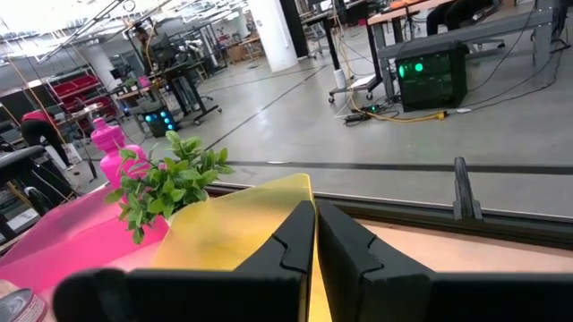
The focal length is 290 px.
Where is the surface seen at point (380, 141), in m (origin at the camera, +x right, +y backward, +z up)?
(0.790, -2.462, 0.175)

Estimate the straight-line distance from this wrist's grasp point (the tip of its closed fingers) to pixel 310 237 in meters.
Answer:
0.035

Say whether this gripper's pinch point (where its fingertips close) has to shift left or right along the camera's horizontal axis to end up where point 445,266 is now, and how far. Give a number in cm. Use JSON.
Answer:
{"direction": "right", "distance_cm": 13.7}

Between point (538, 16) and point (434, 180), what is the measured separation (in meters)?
1.527

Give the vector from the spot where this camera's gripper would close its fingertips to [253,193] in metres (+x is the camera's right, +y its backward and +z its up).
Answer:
(-0.052, -0.259, -0.021)

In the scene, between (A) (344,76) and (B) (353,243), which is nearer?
(B) (353,243)

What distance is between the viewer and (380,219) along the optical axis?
347 mm

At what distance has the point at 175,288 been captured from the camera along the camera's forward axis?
0.035 m

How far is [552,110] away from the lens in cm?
200.5

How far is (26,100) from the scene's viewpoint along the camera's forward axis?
13.952 feet

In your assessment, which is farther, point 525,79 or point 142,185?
point 525,79

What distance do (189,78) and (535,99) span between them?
4.886 meters

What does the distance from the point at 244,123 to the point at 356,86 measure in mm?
1692

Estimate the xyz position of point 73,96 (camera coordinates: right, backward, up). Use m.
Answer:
(-3.722, -5.026, 1.158)

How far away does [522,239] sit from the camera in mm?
264

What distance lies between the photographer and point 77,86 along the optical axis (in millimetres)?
5014

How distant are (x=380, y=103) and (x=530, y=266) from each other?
10.453 feet

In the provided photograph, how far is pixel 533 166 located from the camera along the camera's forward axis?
1.612 m

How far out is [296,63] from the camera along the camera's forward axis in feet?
21.609

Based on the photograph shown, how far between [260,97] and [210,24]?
6.938 ft

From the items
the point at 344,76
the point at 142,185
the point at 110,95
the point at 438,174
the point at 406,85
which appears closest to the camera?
the point at 142,185

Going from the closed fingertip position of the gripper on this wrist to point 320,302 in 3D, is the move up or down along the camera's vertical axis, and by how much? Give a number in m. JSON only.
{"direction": "down", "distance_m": 0.115}

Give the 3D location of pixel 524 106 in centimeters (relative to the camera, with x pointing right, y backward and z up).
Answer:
(179.5, -217.5, 42.0)

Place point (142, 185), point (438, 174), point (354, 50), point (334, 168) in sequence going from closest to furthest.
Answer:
point (142, 185) → point (438, 174) → point (334, 168) → point (354, 50)

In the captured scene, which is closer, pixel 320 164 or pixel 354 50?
pixel 320 164

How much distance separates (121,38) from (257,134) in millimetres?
3703

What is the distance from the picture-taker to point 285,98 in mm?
4723
